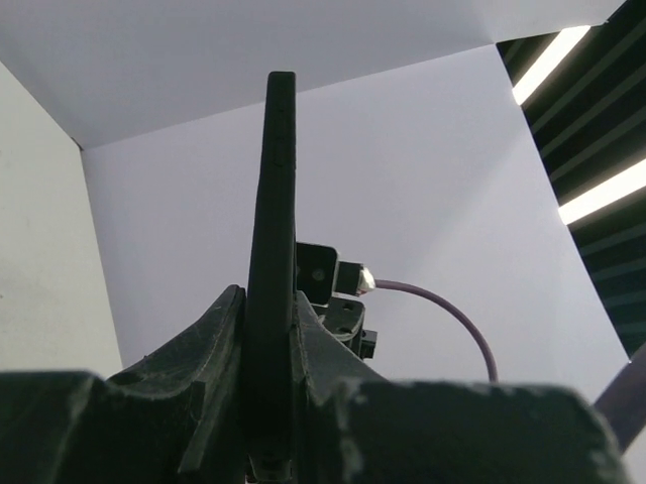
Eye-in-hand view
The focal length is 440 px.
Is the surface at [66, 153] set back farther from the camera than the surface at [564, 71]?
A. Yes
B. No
B.
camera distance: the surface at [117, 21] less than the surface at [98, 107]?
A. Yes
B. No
A.
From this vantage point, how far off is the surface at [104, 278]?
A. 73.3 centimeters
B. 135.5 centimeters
A.
